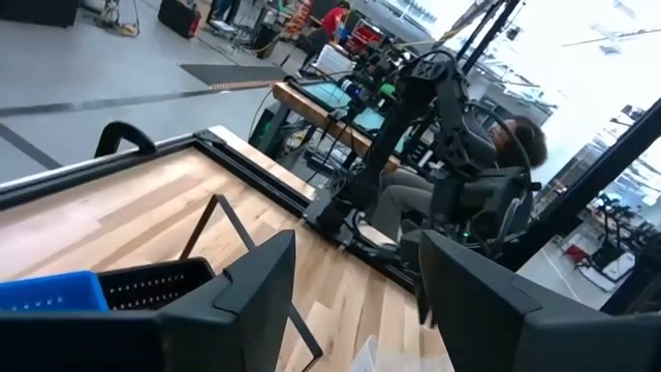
Is the blue basket at (65, 292) to the gripper's left or to its right? left
Is the black basket at (140, 287) to the gripper's left or to its right? left
